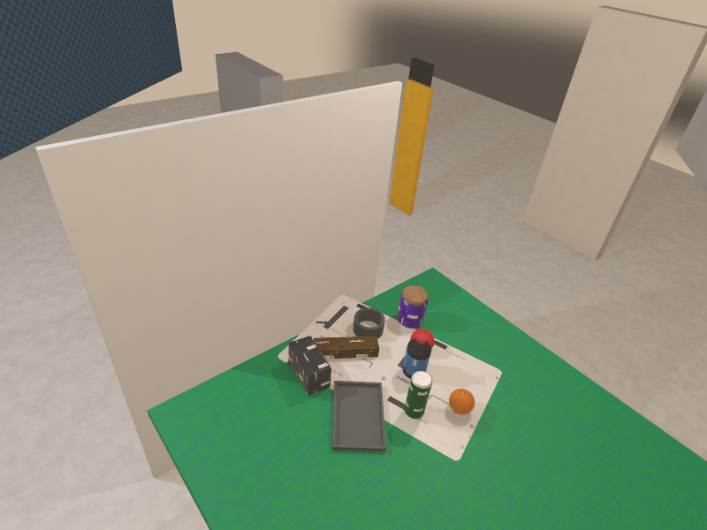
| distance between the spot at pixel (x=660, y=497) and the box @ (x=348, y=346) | 0.8m. |
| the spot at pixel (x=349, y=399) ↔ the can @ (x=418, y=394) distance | 0.2m. |
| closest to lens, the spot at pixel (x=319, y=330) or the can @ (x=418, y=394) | The can @ (x=418, y=394). |
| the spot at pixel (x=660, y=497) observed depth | 1.1m. |
